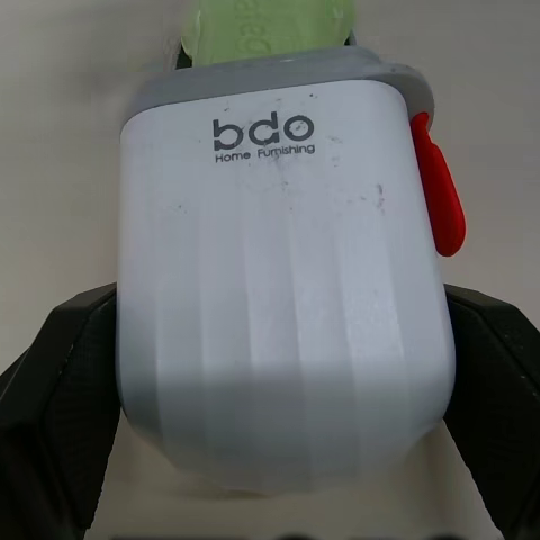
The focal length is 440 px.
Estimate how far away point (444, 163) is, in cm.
9.4
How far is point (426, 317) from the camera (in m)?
0.070
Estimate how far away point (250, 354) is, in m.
0.069
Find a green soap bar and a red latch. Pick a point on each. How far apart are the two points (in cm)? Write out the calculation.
Green soap bar: pixel (226, 30), depth ≈ 11.6 cm
Red latch: pixel (446, 213), depth ≈ 9.3 cm
Difference in the image plane ≈ 7.1 cm
Depth difference = 11.6 - 9.3 = 2.3 cm
Straight-line distance = √(difference in the image plane² + depth difference²) = √(7.1² + 2.3²) = 7.5 cm
